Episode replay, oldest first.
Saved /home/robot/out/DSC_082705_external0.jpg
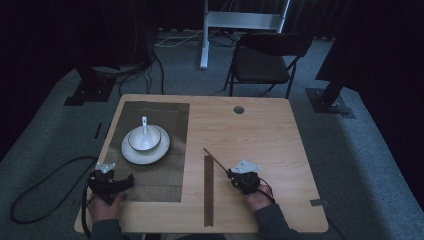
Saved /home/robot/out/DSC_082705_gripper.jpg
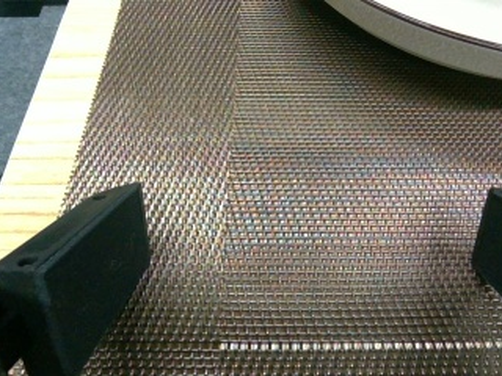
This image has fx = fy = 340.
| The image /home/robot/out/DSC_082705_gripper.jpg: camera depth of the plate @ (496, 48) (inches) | 3 |
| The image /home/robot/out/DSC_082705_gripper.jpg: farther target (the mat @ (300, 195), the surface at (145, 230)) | mat @ (300, 195) |
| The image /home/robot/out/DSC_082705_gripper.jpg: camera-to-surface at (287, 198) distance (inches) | 4 |
